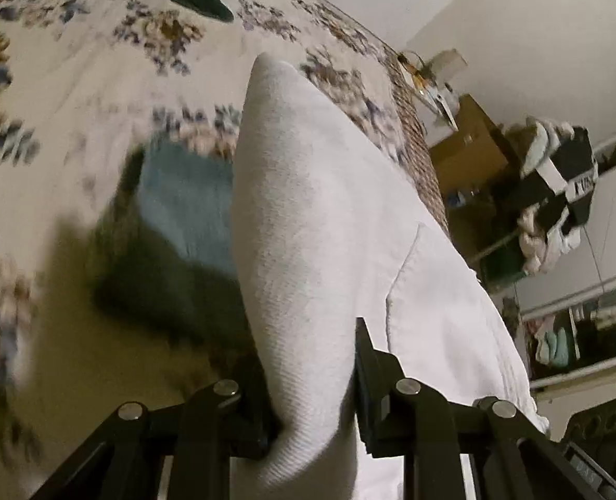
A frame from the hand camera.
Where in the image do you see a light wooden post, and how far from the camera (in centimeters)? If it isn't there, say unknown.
unknown
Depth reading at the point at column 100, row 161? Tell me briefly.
The camera is 37 cm from the point at column 100, row 161.
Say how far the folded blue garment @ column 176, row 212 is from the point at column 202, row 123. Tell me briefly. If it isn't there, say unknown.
roughly 25 cm
